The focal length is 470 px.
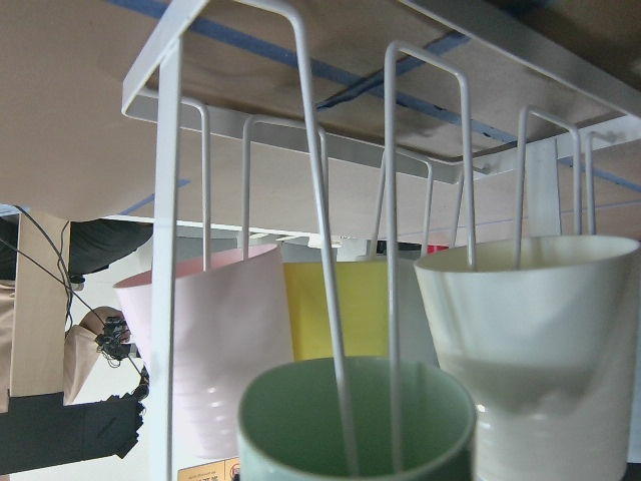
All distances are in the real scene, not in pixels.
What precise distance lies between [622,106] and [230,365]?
20.2 cm

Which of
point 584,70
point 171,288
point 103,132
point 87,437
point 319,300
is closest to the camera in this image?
point 171,288

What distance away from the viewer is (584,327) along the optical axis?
145 millimetres

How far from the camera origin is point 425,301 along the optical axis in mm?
175

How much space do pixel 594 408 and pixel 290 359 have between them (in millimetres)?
122

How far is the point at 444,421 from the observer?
0.153m

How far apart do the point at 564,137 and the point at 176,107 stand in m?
0.228

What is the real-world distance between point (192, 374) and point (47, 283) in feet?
3.275

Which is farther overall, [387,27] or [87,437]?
[87,437]

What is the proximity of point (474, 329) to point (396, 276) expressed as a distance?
31 mm

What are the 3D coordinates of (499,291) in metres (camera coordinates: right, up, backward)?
(0.057, -0.015, -0.148)

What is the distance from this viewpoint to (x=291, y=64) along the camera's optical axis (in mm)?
191

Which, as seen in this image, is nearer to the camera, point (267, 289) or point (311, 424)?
point (311, 424)

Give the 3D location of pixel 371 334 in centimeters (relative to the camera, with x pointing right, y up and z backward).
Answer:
(2.6, -4.6, -23.8)

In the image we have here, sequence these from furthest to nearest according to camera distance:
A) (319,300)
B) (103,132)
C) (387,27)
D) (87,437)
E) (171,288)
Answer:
(87,437) > (103,132) > (319,300) > (387,27) > (171,288)

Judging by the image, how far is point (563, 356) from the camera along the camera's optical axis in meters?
0.147

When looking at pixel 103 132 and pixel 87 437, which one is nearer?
pixel 103 132

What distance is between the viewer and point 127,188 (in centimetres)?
39.8

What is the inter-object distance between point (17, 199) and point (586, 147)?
0.469m

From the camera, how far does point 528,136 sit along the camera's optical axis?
0.281 meters

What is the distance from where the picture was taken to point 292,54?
183mm

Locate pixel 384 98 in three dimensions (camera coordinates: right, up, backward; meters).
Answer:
(0.031, 0.070, -0.226)

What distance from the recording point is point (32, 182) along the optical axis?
14.83 inches
